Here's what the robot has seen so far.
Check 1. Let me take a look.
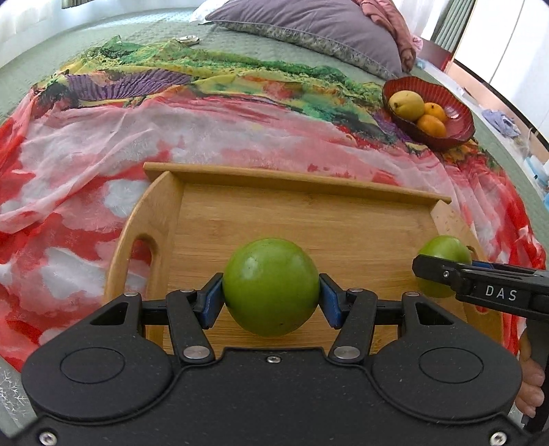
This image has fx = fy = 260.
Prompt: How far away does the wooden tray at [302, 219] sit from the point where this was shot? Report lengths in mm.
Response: 238 mm

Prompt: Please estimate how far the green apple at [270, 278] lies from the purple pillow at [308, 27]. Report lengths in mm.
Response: 784 mm

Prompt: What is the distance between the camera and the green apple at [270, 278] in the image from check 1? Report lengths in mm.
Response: 116 mm

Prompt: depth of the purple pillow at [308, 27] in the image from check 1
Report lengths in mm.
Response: 615 mm

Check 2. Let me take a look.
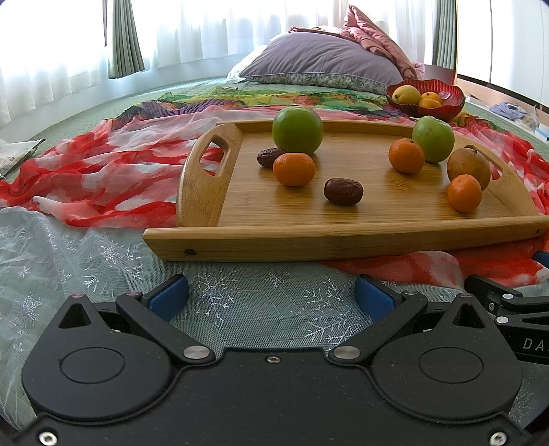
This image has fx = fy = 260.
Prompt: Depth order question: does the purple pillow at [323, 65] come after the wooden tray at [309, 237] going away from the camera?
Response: yes

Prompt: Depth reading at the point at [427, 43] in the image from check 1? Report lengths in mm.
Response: 1138 mm

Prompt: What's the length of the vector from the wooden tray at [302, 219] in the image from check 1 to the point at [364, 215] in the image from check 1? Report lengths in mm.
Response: 71 mm

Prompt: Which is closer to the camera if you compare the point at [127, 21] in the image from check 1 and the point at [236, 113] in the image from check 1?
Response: the point at [236, 113] in the image from check 1

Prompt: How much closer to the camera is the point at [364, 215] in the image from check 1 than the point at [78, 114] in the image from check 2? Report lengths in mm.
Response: 760 mm

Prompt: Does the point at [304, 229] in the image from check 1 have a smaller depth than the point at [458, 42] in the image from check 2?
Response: yes

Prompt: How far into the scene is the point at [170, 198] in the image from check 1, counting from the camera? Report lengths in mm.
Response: 212 mm

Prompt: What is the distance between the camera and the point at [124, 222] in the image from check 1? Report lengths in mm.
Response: 202 mm

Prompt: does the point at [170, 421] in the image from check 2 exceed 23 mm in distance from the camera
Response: yes

